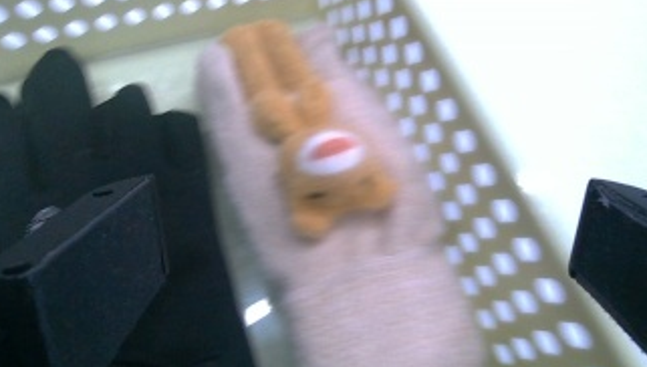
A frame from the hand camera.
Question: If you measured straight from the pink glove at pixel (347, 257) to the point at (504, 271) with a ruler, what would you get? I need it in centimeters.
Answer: 6.2

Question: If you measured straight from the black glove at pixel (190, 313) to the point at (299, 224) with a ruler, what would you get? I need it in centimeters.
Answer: 5.3

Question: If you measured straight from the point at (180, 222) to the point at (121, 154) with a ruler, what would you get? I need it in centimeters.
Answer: 4.0

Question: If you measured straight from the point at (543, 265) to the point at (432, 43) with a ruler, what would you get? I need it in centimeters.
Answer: 9.5

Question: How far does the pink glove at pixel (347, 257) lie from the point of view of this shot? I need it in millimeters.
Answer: 183

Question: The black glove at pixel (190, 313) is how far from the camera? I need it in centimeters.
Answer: 16.1

